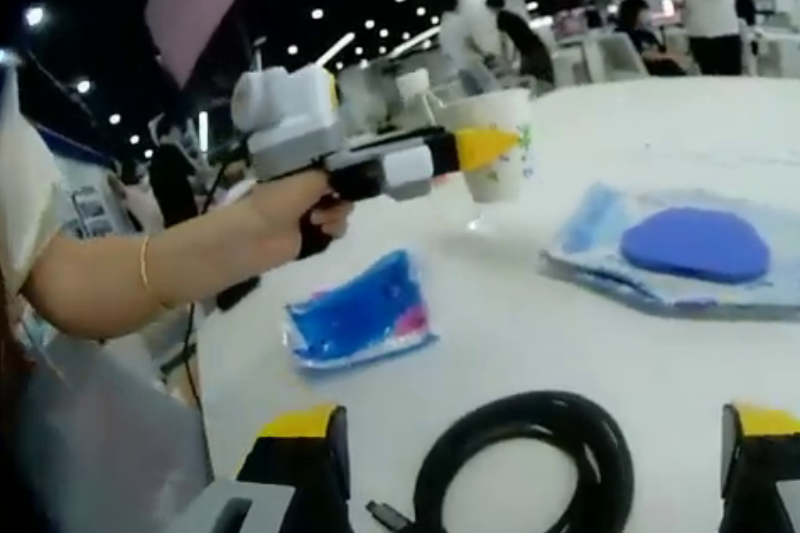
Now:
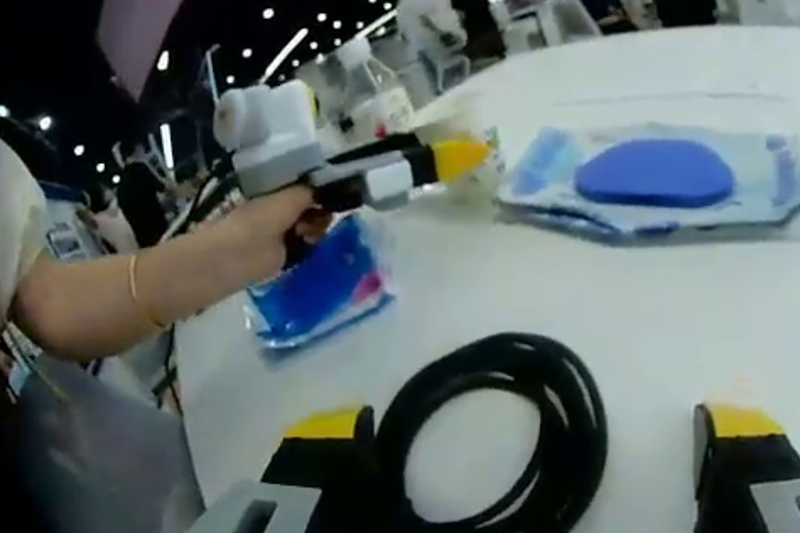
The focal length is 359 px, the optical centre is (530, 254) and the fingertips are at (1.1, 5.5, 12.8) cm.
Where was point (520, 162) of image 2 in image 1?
[571, 219]
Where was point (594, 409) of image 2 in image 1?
[623, 464]
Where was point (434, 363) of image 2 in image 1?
[477, 410]
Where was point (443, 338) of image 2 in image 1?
[486, 387]
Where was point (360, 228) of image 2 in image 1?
[409, 263]
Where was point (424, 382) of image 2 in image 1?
[467, 427]
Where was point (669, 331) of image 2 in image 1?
[697, 403]
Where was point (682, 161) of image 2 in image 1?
[723, 235]
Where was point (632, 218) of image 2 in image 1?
[673, 290]
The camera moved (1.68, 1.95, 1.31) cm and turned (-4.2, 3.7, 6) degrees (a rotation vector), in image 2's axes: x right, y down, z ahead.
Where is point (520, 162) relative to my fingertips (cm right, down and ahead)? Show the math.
Match in image 1: (571, 219)
Lens distortion: small
Corrected for the turn = (571, 219) rotated by (4.2, -3.7, -6) degrees = (543, 190)
Disparity in y = 190 - 162 = 28 px
Pixels from centre = 190 - 254 = -64 px
Depth = (focal length * move down - pixels from centre * move ahead) / disparity = (359 * 1.95 - (-64) * 1.31) / 28 = (700.05 - (-83.84)) / 28 = 783.89 / 28 = 28.0 cm
Right of the camera = (x - centre x) * depth / focal length = (520 - 530) * 28.0 / 359 = -0.8 cm
Down from the camera = (y - centre y) * depth / focal length = (162 - 254) * 28.0 / 359 = -7.2 cm
Offset = (right, down, depth) - fingertips = (-0.8, -7.2, 28.0) - (1.1, 5.5, 12.8) = (-1.9, -12.7, 15.2) cm
Between the fingers? no
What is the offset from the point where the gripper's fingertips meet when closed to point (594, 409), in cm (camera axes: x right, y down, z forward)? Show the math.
Match in image 1: (623, 464)
Lens distortion: too large to triangulate
Estimated depth: about 12.7 cm
Right of the camera: about 2.4 cm
Down from the camera: about 5.9 cm
Offset = (right, down, depth) - fingertips = (2.4, 5.9, 12.7) - (1.1, 5.5, 12.8) = (1.3, 0.4, -0.1) cm
Between the fingers? yes
